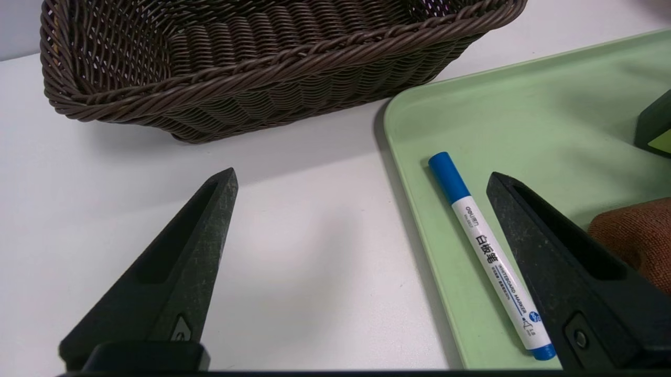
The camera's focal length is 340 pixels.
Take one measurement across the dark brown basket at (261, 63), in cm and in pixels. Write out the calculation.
Actual span ≈ 26.8 cm
Edges: (42, 71), (440, 71)
Span in pixels = 440 − 42 = 398 px
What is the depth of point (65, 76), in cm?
19.6
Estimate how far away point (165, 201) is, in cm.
27.3
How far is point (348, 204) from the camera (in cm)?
25.8
